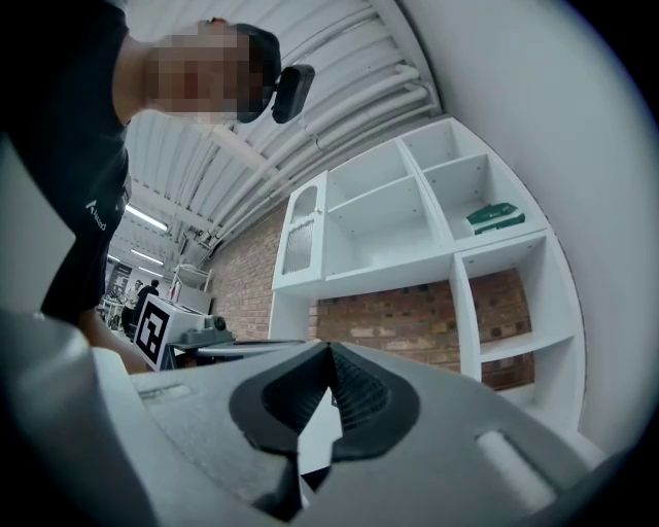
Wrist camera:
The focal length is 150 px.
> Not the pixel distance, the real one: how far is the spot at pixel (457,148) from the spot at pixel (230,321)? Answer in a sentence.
The distance separating the spot at pixel (457,148) and the spot at pixel (230,321) is roughly 2.409 meters.
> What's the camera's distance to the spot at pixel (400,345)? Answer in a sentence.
Judging by eye, the spot at pixel (400,345) is 0.592 meters from the camera.
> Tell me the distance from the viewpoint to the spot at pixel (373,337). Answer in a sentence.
The spot at pixel (373,337) appears at a camera distance of 0.673 meters.
